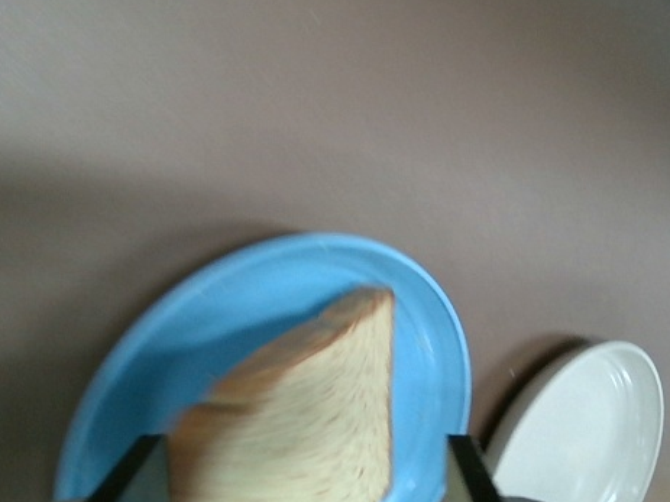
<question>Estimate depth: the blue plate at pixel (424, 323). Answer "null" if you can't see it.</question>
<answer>~0.289 m.</answer>
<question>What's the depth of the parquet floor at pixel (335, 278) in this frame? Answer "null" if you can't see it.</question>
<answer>null</answer>
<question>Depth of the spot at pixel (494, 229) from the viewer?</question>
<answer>~0.325 m.</answer>
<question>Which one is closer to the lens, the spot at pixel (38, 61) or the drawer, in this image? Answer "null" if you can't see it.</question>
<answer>null</answer>
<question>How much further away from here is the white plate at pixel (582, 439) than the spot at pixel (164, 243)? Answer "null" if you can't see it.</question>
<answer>~0.194 m.</answer>
